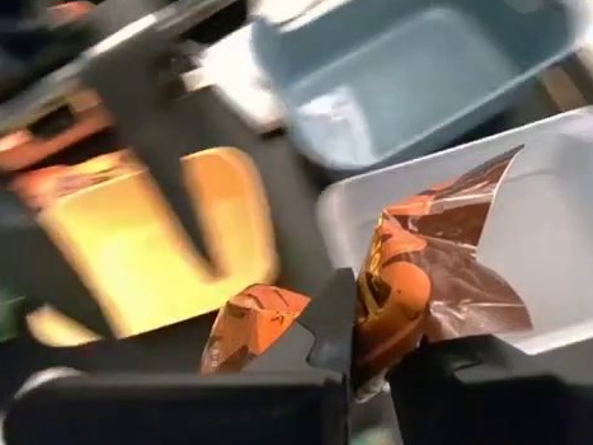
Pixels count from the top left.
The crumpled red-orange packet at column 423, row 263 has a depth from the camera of 3.2 inches.
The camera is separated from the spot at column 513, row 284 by 10.9 inches.
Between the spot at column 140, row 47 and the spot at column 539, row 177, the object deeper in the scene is the spot at column 539, row 177.
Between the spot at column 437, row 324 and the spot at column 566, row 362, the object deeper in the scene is the spot at column 566, row 362.
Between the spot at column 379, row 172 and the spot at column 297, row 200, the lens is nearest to the spot at column 379, row 172.
